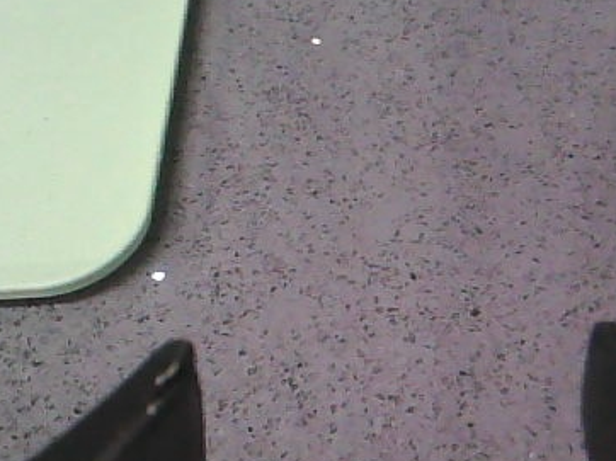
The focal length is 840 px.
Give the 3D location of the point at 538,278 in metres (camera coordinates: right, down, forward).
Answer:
(0.085, 0.018, 0.305)

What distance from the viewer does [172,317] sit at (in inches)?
12.21

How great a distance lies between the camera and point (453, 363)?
28.8 cm

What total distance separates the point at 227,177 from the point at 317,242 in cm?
5.1

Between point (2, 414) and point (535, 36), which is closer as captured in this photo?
point (2, 414)

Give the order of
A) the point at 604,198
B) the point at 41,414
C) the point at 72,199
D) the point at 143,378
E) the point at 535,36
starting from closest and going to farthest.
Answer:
the point at 143,378 → the point at 41,414 → the point at 604,198 → the point at 72,199 → the point at 535,36

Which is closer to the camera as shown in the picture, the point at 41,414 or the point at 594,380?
the point at 594,380

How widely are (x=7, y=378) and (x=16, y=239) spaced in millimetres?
59

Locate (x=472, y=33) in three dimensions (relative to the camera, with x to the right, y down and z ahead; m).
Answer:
(0.079, -0.095, 0.393)

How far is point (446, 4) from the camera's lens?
1.339 ft

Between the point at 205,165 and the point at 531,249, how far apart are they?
0.138 meters

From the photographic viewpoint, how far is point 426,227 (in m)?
0.324

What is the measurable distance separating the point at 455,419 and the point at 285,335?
0.066m

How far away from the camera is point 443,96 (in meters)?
0.367

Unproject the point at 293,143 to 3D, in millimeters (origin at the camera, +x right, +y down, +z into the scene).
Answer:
(-6, -37, 357)

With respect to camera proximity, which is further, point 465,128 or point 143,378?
point 465,128

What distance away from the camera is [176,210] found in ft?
1.118

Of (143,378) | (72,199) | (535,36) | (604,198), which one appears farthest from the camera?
(535,36)

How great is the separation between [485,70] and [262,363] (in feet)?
0.568

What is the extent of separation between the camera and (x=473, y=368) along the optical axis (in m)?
0.286

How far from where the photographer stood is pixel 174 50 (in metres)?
0.384

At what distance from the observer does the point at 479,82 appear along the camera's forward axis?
14.60 inches

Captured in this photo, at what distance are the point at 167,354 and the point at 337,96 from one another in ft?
0.895
